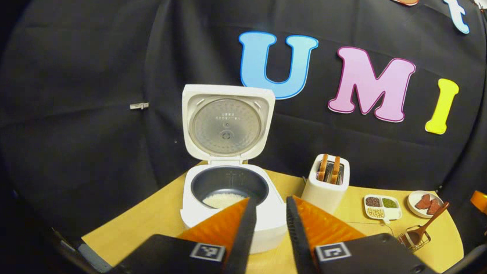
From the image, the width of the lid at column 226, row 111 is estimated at 24.4 centimetres.
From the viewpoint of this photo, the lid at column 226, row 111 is 47.5 centimetres away.
